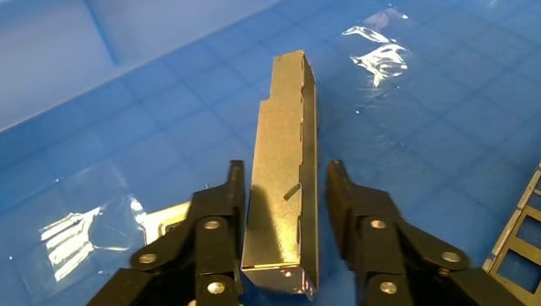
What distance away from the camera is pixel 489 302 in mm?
89

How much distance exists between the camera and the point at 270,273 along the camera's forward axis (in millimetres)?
146

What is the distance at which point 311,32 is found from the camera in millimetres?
295

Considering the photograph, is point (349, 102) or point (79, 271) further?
point (349, 102)

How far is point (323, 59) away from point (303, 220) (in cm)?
14.9

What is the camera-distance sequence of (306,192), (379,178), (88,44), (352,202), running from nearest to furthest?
(352,202), (306,192), (379,178), (88,44)

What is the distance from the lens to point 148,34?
28.2 centimetres

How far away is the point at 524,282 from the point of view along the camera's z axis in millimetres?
161

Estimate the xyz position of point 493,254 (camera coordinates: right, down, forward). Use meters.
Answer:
(0.094, 0.043, 0.166)

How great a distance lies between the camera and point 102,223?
20.6cm

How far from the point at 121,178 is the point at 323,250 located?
12.1 centimetres

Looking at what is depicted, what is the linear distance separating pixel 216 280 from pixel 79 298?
121mm

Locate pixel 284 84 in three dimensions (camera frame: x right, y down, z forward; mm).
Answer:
(7, -35, 206)

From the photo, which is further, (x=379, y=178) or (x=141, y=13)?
(x=141, y=13)

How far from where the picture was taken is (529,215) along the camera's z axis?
0.577 feet

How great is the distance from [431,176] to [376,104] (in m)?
0.06

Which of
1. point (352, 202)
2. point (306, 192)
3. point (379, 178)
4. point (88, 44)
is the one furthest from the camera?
point (88, 44)

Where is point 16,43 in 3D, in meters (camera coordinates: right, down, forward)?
(-0.153, -0.066, 0.238)

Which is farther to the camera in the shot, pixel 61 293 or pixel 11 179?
pixel 11 179

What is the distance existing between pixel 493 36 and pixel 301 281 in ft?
0.73

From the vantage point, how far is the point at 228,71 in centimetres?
27.6

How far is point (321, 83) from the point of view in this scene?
25.8 centimetres

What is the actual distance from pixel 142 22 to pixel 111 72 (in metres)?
0.04
